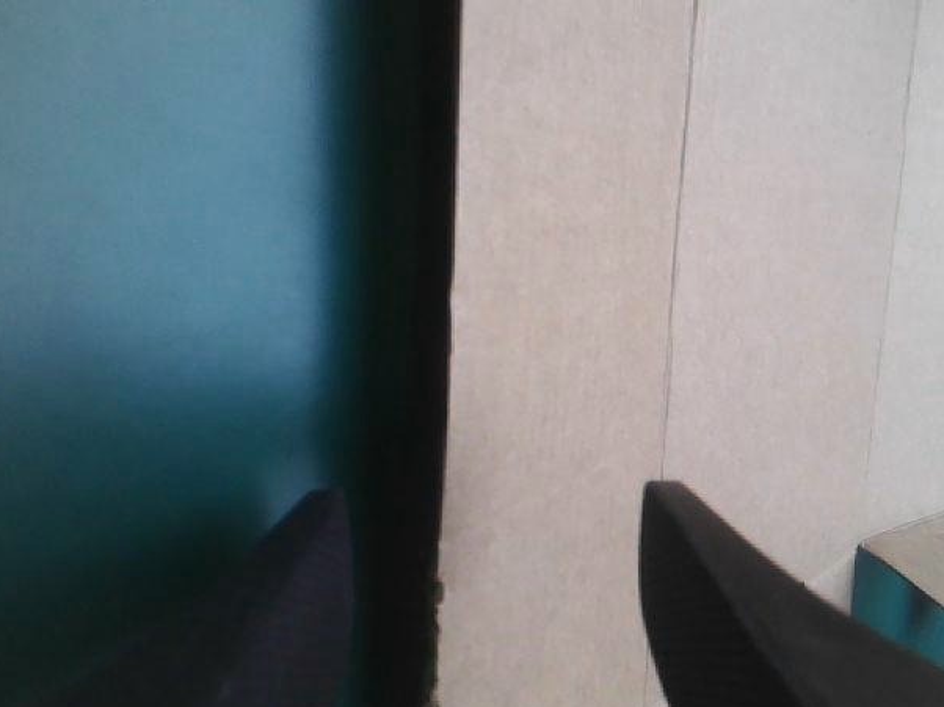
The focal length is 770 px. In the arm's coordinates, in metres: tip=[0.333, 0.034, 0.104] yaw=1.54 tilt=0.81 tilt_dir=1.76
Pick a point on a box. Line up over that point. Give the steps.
Box: pixel (620, 314)
Going straight down, the gripper lands at: (365, 486)
Error right in the picture ≈ 0.077 m
Error up in the picture ≈ 0.021 m
Picture right, in the arm's axes = (cos(yaw), sin(yaw)) = (cos(1.54), sin(1.54)) = (0.031, 1.000)
Picture up, in the arm's axes = (-sin(yaw), cos(yaw)) = (-1.000, 0.031)
Move = error right * picture right + error up * picture up = 0.077 * (0.031, 1.000) + 0.021 * (-1.000, 0.031) = (-0.019, 0.078) m
Goal = tip + move = (0.333, 0.034) + (-0.019, 0.078) = (0.314, 0.112) m
Distance to move = sqrt((-0.019)^2 + 0.078^2) = 0.080 m
Lined up before the move (within 0.02 m)? 0.080 >= 0.02, so no
